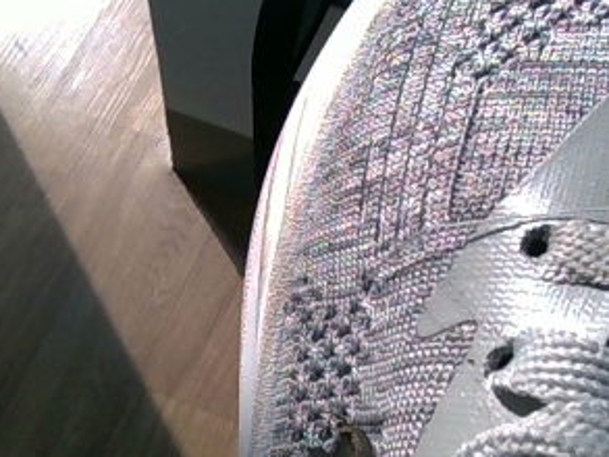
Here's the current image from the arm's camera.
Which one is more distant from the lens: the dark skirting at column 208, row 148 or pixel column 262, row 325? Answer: dark skirting at column 208, row 148
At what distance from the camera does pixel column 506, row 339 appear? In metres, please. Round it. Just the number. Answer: 0.08
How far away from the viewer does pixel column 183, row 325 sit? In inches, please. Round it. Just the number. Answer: 30
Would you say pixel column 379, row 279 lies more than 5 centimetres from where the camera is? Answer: yes
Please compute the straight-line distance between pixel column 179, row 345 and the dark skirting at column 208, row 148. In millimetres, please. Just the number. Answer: 182
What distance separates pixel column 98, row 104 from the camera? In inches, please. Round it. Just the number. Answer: 34
